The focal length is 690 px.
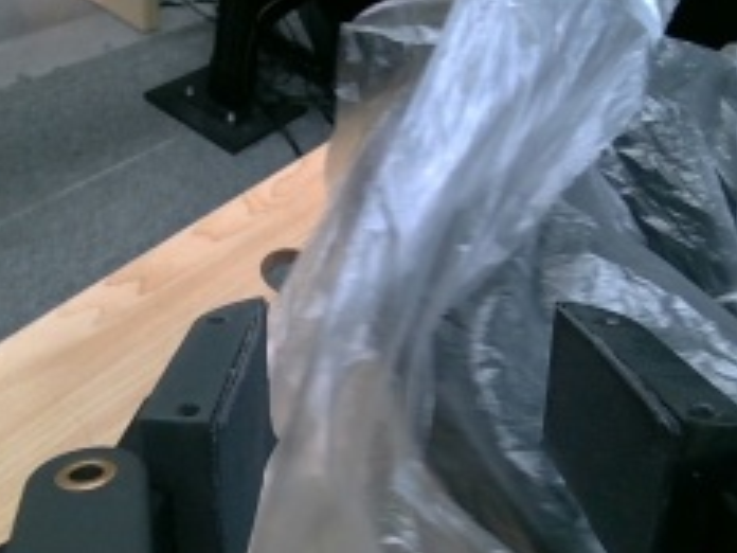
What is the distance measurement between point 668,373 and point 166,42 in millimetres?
2054

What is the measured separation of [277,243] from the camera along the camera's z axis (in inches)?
21.00

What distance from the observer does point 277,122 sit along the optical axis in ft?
5.747

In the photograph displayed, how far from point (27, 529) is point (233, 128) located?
170.3cm

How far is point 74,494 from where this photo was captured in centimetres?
6.1

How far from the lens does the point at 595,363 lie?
0.087 m

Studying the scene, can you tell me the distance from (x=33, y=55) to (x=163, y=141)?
46.2cm

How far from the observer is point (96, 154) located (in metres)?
1.546

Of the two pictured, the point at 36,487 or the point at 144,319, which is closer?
the point at 36,487

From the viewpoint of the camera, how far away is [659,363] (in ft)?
0.269

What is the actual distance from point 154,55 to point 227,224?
152.5cm

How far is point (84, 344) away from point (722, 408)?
42.0 cm

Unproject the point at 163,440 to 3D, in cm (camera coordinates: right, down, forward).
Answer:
(-2.1, 1.7, 6.8)

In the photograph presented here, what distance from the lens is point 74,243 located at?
1.349 m

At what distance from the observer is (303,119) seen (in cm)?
180.3

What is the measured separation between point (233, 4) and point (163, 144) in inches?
13.97

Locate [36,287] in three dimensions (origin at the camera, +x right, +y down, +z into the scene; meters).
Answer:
(-0.614, 0.021, 1.255)

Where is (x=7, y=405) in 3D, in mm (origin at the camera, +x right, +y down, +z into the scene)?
(-209, 75, 389)

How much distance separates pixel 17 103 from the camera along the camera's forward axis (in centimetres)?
160.9

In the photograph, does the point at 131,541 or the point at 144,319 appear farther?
the point at 144,319
